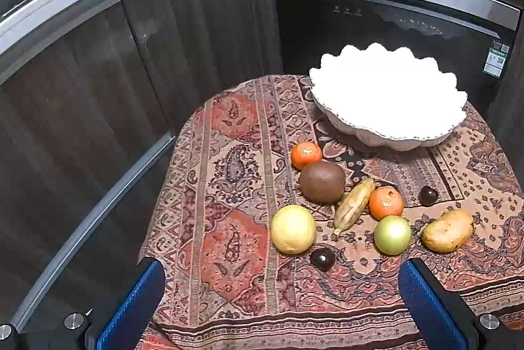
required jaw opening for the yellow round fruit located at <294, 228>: 2 in
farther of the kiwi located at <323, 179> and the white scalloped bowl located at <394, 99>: the white scalloped bowl
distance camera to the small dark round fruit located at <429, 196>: 15 in
